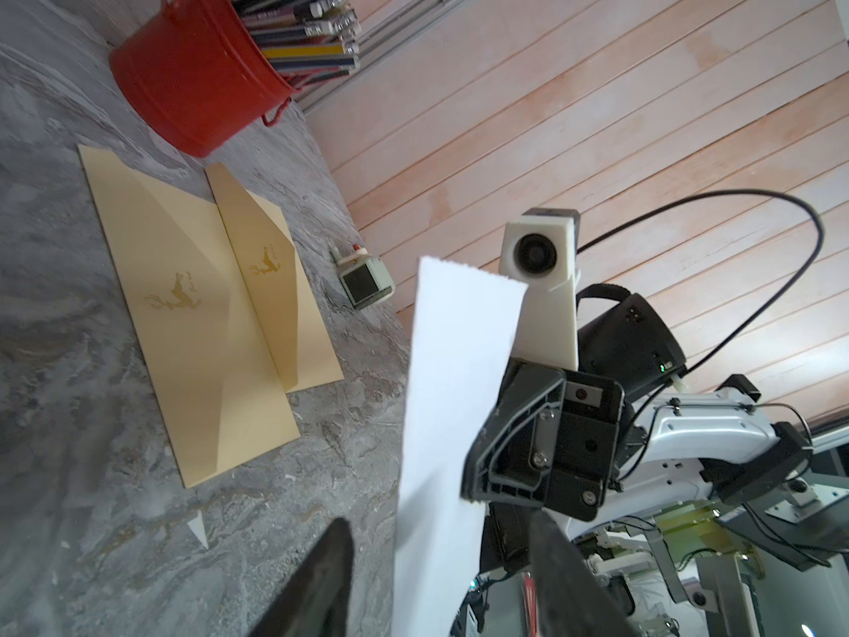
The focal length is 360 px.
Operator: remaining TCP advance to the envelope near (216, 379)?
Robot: 15.1 centimeters
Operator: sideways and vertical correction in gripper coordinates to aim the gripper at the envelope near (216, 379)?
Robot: 16.2 centimeters to the left, 6.0 centimeters down
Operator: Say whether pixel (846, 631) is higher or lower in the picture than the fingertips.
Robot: lower
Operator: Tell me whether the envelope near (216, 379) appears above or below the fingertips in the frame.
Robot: above
